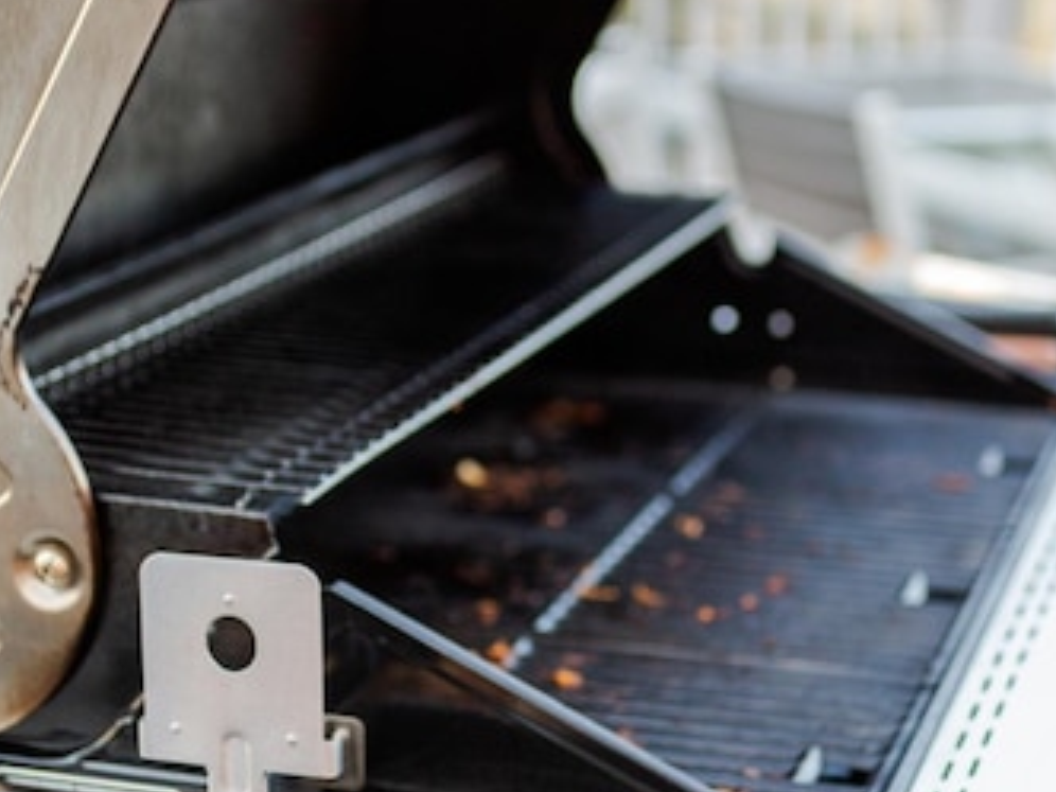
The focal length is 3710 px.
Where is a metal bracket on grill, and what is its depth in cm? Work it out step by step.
Pixel: (240, 675)
Edges: (182, 555), (284, 774)
Size in pixels = sqrt((284 - 182)^2 + (774 - 555)^2) = 242 px
Real size ≈ 11.0 cm
Distance from the camera = focal length * real size / size in pixels = 3710 * 11.0 / 242 = 168.6 cm
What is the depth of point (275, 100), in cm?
225.4
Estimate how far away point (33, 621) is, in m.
1.707
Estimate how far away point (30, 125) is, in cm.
164.0
